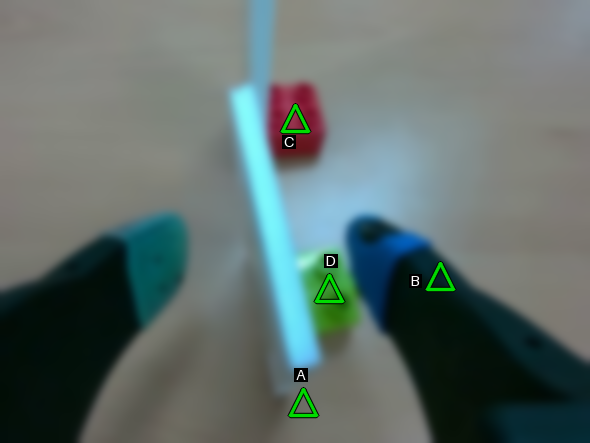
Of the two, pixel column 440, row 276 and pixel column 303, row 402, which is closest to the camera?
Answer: Pixel column 440, row 276
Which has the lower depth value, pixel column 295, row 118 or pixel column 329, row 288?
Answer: Pixel column 329, row 288
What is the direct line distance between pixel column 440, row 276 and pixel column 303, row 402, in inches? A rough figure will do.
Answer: About 4 inches
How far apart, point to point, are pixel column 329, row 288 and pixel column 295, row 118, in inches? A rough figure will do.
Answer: About 3 inches
